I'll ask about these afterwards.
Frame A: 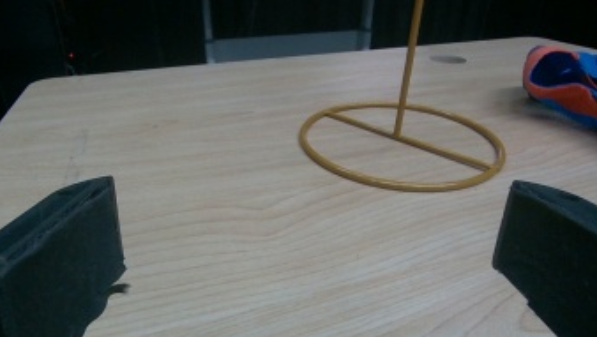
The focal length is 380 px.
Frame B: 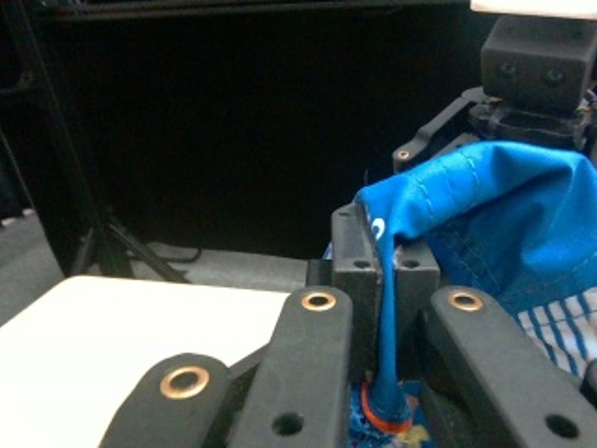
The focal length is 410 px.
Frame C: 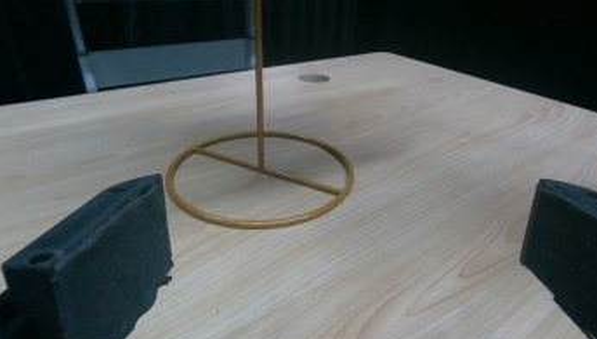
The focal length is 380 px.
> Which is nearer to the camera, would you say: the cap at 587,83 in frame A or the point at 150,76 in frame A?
The cap at 587,83 in frame A.
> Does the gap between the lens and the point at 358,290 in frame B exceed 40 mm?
Yes.
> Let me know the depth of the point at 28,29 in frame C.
1431 mm.
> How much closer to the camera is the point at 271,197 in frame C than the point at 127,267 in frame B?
1334 mm.
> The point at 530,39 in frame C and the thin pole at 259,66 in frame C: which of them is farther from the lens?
The point at 530,39 in frame C.
